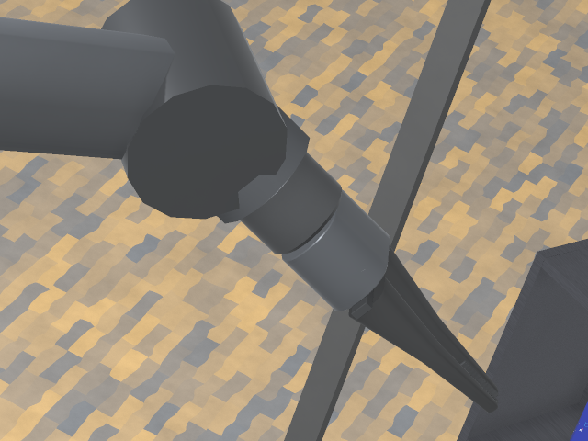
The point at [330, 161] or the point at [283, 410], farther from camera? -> the point at [330, 161]
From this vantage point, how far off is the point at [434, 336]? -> 1.48 metres
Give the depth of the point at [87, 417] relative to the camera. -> 3.18 metres
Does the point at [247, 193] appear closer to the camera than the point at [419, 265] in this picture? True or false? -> true
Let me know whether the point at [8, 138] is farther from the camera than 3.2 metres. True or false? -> false
